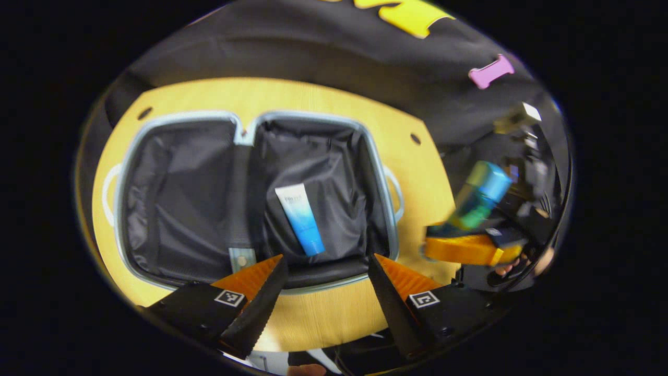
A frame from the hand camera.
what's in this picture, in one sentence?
a fisheye view of an open case with a dark lining on a light wooden-looking table, with a white and blue tube inside and gripper fingers at the bottom.

For this image, determine the depth of the point at (421, 266). Give it in centimeters. No need to be exact.
I'd estimate 38 cm.

Is distance camera to the point at (357, 239) smaller than 43 cm? Write 1 for yes and 0 for no.
1

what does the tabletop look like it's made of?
light-coloured wood

Is the point located at (301, 219) more remote from the camera than the point at (400, 301)? Write 1 for yes and 0 for no.
1

Range to the point at (197, 218) (centimeters)? No need to be exact.
It's 18 cm away.

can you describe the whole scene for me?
an open, dark-lined case lies on a pale wood-look table, and a white and blue tube rests in its right half. two black and orange gripper fingers reach in from the bottom, and another orange and black gripper is blurred on the right near something blue and green. dark fabric fills the background, with a yellow shape and a small pink one on it.

